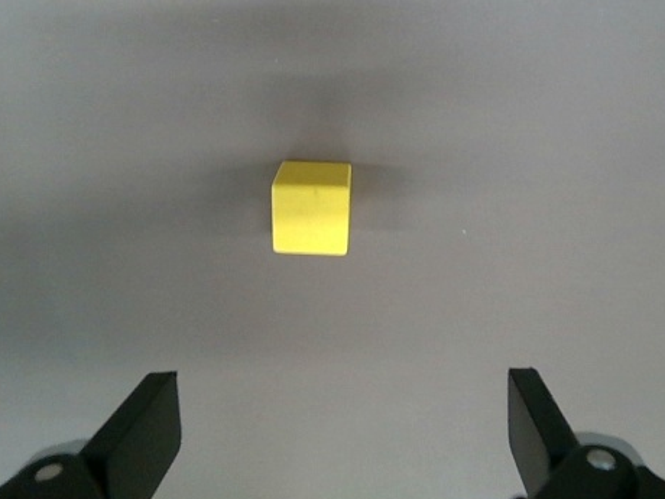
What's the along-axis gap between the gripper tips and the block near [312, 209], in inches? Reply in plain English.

Along the gripper's pointing direction, the block near [312, 209] lies ahead of the fingertips by 8.0 inches.

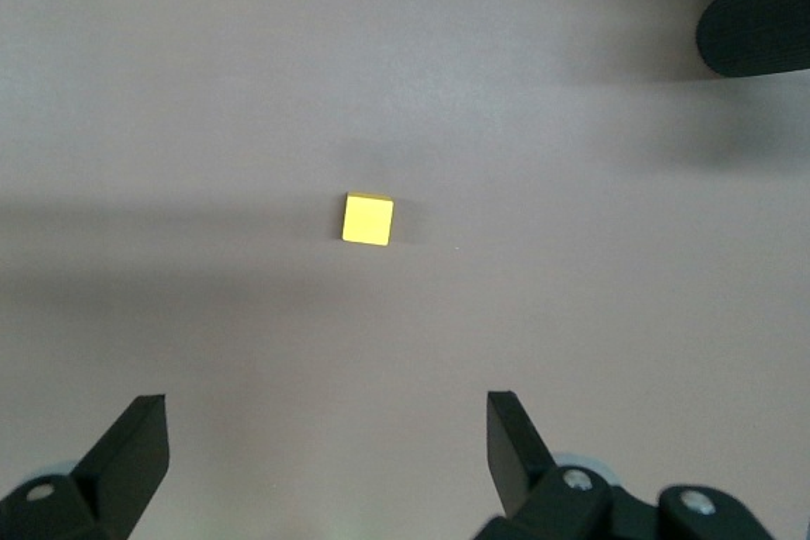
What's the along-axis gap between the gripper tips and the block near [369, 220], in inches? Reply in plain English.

Along the gripper's pointing direction, the block near [369, 220] lies ahead of the fingertips by 16.9 inches.

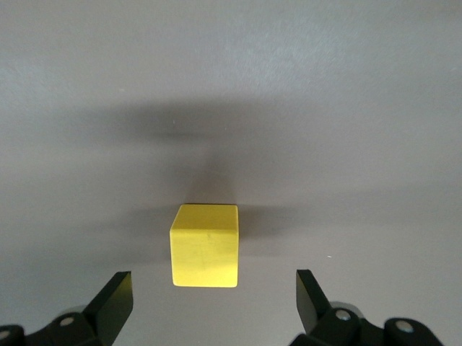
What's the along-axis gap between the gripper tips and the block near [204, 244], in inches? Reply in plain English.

Along the gripper's pointing direction, the block near [204, 244] lies ahead of the fingertips by 1.6 inches.

